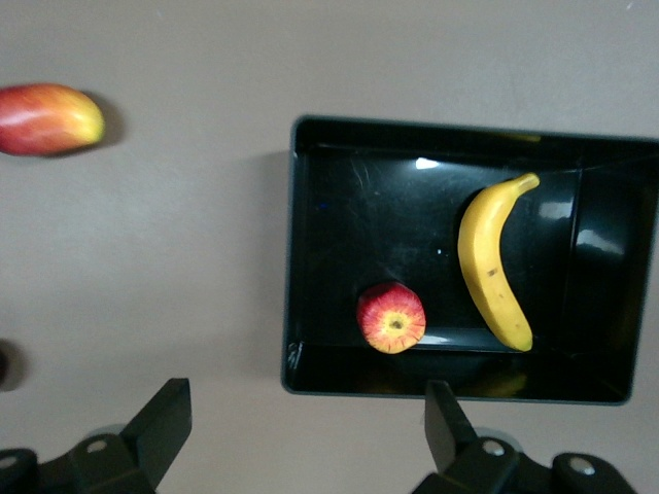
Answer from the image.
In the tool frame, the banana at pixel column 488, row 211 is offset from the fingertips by 6.6 inches right, 3.2 inches up and 9.6 inches forward.
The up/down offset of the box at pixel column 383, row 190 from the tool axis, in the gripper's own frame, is 4.1 inches up.
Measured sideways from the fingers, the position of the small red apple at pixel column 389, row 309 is 2.5 inches right.
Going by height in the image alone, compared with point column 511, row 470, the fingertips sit higher.
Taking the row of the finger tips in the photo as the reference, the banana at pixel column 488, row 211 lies above it.
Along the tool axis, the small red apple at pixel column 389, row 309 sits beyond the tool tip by 8.6 inches.
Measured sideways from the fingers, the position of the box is 2.5 inches right.
